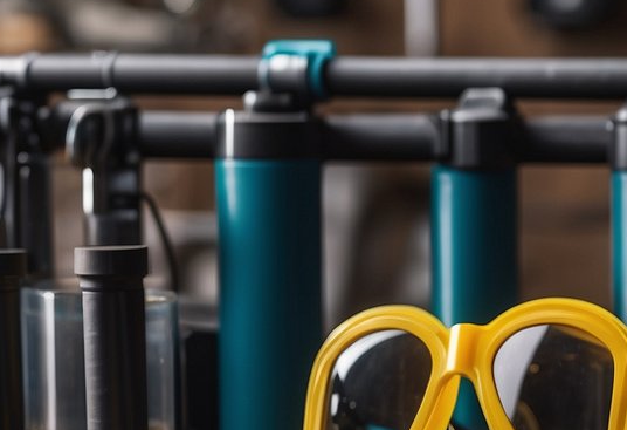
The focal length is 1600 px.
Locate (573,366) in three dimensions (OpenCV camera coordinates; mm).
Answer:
(155, 90, 947)

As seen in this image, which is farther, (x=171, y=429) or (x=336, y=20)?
(x=336, y=20)

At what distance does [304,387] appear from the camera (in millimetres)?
1060

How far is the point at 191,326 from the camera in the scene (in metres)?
1.14

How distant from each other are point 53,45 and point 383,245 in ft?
2.52

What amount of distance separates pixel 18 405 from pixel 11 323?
0.17 feet

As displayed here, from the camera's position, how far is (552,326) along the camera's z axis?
0.94m

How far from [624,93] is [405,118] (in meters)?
0.15

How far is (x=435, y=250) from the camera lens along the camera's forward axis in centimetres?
112

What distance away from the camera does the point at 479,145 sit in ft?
3.61

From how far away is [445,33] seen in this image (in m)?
3.23

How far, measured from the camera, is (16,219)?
1.12 metres

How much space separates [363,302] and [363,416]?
205cm

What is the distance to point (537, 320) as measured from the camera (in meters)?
0.94

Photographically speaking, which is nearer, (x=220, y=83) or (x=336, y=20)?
(x=220, y=83)

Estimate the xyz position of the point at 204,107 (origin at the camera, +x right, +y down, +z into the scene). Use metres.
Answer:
(-0.20, -0.20, 2.98)

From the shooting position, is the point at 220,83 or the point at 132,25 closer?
the point at 220,83

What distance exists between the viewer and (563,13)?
3083 mm

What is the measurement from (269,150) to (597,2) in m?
2.12

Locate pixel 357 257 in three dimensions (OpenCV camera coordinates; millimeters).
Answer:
(83, 80, 3016)

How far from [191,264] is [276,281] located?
1.79 m
